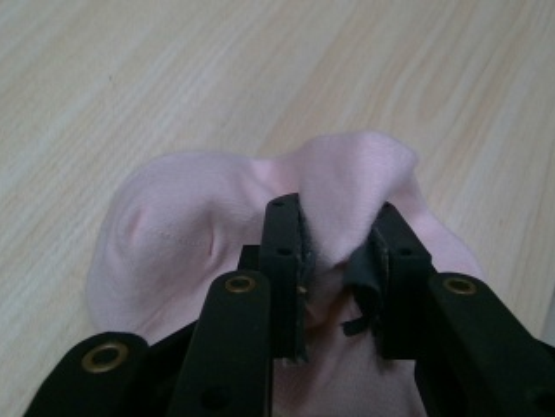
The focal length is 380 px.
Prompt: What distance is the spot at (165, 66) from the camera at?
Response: 0.133m

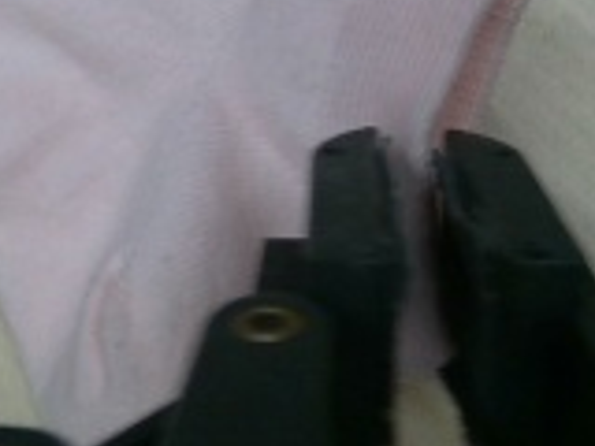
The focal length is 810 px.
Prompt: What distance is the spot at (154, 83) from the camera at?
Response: 0.115m

